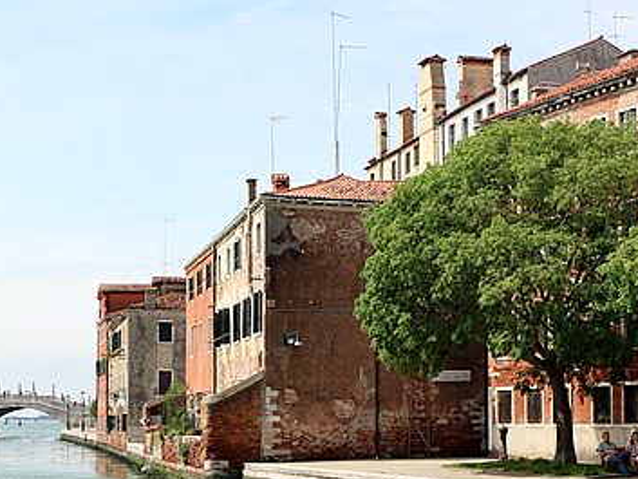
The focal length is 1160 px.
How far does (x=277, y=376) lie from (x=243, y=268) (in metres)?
4.80

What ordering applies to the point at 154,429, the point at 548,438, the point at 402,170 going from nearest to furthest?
the point at 548,438
the point at 154,429
the point at 402,170

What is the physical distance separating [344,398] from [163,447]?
8690 millimetres

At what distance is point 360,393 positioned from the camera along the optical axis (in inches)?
1246

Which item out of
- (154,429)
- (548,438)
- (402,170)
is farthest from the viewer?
(402,170)

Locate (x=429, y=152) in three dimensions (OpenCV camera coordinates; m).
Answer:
(4.45, -3.49, 48.44)

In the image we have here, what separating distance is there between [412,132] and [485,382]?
20687 millimetres

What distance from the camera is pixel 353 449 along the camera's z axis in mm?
31204

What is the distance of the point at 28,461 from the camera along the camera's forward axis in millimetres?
51411

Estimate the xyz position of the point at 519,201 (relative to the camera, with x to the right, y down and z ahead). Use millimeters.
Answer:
(4078, -748, 24355)

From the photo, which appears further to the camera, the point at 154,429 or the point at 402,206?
the point at 154,429

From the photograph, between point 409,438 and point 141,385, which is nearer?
point 409,438

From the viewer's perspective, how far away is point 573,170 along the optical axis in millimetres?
23661

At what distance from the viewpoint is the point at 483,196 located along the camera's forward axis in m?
24.3

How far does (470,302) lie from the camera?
24.5 m

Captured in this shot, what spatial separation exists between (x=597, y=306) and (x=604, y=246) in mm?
1303

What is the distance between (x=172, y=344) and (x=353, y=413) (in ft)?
86.7

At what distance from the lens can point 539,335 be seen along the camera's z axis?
2357 centimetres

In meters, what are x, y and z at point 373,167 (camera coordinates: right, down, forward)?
(2.55, -3.42, 56.58)

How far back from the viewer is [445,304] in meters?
25.1

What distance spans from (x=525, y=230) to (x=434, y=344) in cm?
335

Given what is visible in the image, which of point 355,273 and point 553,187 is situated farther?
point 355,273

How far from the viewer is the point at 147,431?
4155 cm
